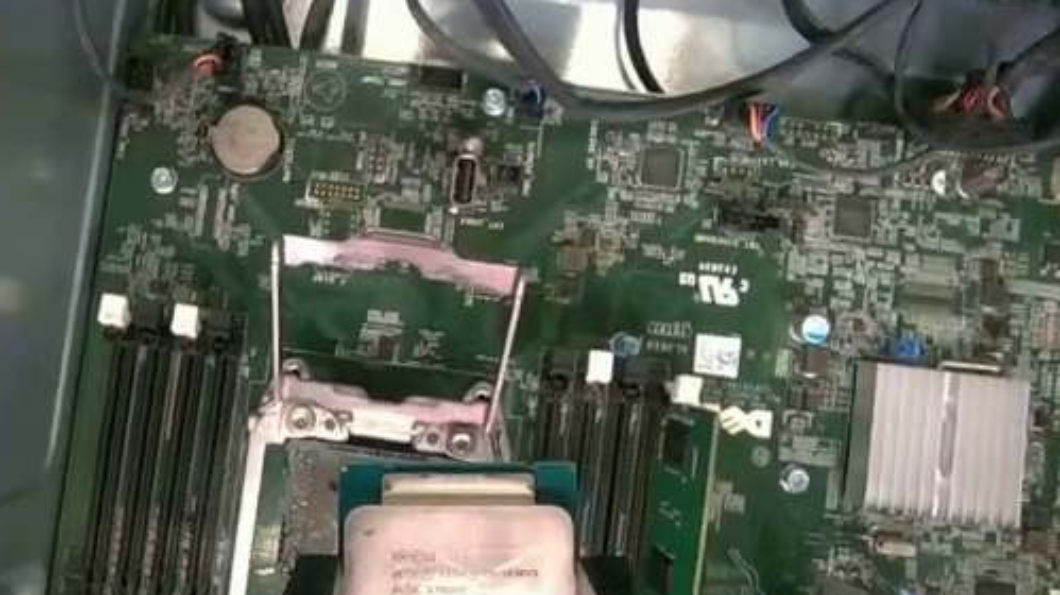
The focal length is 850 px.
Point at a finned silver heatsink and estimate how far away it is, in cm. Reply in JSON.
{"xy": [939, 434], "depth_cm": 23.2}
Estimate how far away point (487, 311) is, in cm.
24.7
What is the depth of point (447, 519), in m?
0.16
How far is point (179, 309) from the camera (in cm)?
23.0
